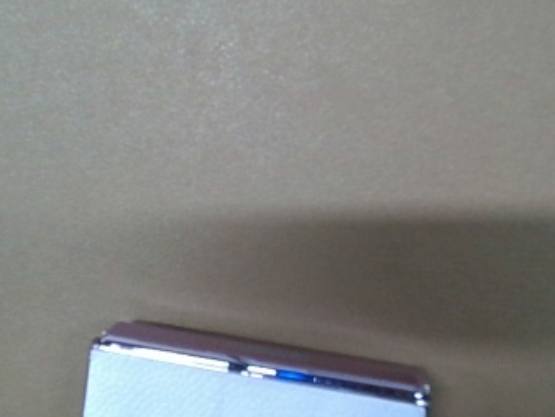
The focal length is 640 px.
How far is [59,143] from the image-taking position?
0.499 feet

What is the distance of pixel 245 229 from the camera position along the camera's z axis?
5.86 inches

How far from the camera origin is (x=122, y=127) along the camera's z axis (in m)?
0.15

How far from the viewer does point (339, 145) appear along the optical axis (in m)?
0.14

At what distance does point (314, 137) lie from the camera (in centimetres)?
14.5

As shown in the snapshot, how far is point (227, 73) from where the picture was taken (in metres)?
0.15

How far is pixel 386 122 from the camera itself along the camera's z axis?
143mm

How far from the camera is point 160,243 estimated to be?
0.15 meters

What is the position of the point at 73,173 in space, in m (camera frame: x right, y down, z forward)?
(-0.048, -0.008, 0.152)

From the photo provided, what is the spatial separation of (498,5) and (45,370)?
5.37 inches

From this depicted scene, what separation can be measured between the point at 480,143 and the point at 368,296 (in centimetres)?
4.3

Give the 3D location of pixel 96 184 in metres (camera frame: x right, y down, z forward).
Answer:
(-0.042, -0.006, 0.152)

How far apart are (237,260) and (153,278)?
0.067 ft

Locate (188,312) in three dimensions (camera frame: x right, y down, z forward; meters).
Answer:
(-0.021, 0.025, 0.152)

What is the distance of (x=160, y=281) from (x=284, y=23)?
2.61 inches

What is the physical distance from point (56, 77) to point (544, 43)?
112mm

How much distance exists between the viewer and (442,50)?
14.1 cm

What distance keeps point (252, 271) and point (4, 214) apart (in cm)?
6.1
